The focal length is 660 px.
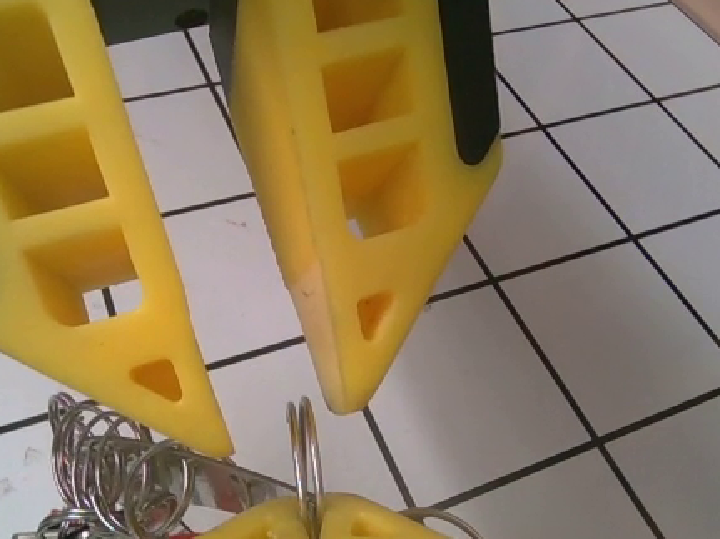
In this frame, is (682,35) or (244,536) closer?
(244,536)

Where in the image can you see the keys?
(127,469)

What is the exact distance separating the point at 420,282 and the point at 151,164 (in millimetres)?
334

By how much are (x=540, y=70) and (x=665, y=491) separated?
0.307 metres

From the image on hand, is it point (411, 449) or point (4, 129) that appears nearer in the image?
point (4, 129)

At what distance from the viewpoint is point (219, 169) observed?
390 millimetres

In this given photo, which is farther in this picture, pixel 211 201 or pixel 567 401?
pixel 211 201

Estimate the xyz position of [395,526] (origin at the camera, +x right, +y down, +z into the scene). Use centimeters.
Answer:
(0.4, 3.1, 7.9)

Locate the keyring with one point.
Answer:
(304, 453)

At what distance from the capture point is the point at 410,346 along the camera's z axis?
0.340 m

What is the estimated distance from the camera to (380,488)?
0.293 metres

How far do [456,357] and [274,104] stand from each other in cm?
27.2

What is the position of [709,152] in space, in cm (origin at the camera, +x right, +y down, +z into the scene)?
(23.6, -7.9, 47.0)

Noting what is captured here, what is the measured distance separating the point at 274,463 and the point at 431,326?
0.363 feet

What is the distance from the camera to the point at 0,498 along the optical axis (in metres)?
0.261

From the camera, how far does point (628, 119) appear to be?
18.82 inches

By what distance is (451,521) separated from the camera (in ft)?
0.943

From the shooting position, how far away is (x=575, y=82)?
1.620 feet

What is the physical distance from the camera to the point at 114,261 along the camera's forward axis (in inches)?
3.26
